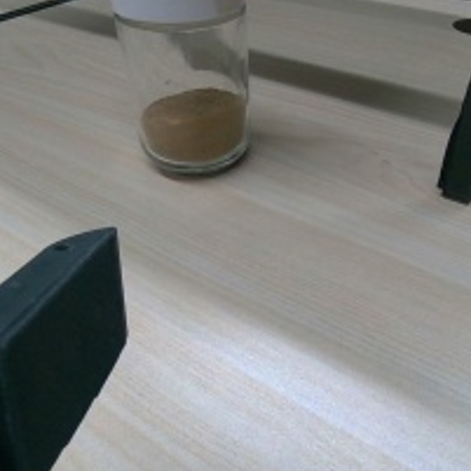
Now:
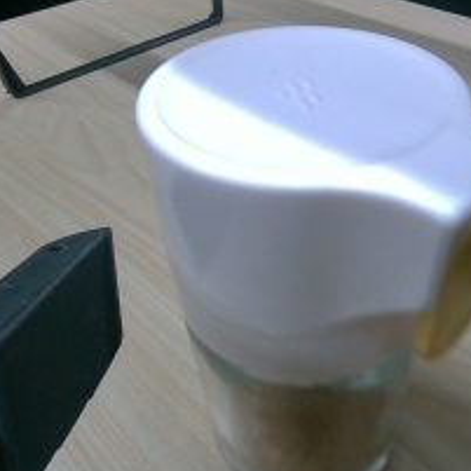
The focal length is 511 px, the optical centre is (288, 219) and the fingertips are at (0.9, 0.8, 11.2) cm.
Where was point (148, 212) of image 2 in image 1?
[85, 85]
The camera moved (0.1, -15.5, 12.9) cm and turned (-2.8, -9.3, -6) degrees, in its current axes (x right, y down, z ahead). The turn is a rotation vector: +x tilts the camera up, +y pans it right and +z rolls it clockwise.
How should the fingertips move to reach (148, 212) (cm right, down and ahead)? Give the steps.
In image 1: (85, 85)
Lens distortion: small
Without the rotation = (85, 85) rotated by (2.8, 9.3, 6) degrees = (189, 49)
Shift in y = 49 − 212 = -163 px
Pixels from centre = 49 − 219 = -170 px
Depth = (focal length × move down − pixels from centre × move ahead) ÷ shift = (511 × (-15.5) − (-170) × 12.9) ÷ (-163) = (-7920.5 − (-2193)) ÷ (-163) = -5727.5 ÷ (-163) = 35.1 cm
Right of the camera = (x − centre x) × depth ÷ focal length = (148 − 288) × 35.1 ÷ 511 = -9.6 cm
Down from the camera = (y − centre y) × depth ÷ focal length = (212 − 219) × 35.1 ÷ 511 = -0.5 cm
Offset = (right, down, depth) − fingertips = (-9.6, -0.5, 35.1) − (0.9, 0.8, 11.2) = (-10.5, -1.3, 23.9) cm
Is that point where the fingertips would close? no
